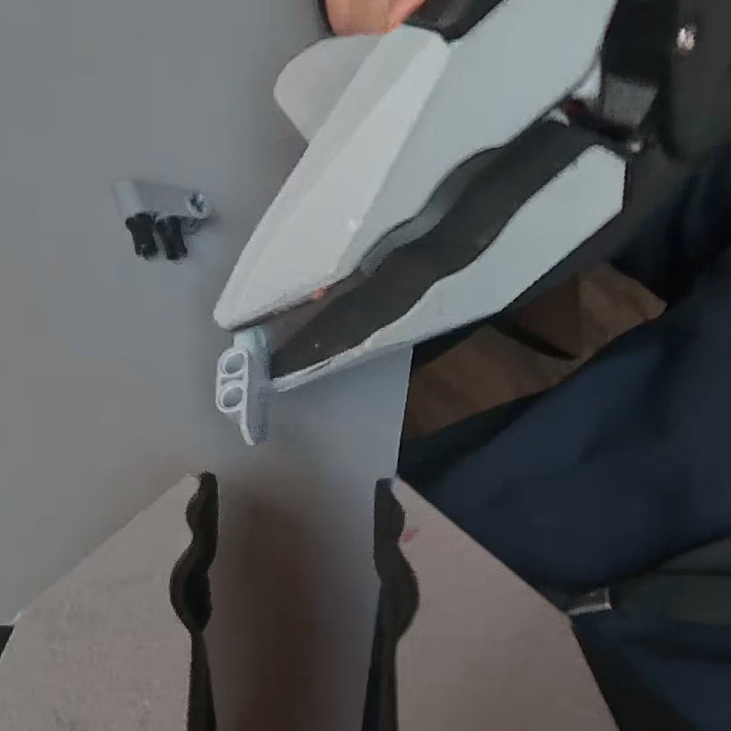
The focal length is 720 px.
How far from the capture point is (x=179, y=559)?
0.100 m

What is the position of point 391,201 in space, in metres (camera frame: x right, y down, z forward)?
(0.004, -0.028, 0.155)

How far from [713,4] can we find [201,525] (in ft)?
0.504

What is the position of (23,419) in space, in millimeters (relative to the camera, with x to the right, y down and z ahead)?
(-69, 12, 141)

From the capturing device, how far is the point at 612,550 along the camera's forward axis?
26.5cm

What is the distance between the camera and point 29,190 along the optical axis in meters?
0.167

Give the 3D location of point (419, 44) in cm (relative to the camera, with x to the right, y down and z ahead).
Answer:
(0.8, -5.3, 15.0)

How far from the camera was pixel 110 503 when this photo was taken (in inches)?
5.73

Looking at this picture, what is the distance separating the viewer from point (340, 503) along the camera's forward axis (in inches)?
7.54

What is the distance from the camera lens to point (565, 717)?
0.247 feet

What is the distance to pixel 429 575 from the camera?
100 mm

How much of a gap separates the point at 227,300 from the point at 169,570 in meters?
0.072

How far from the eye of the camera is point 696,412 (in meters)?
0.275

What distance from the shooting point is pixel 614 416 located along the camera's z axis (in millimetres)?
303
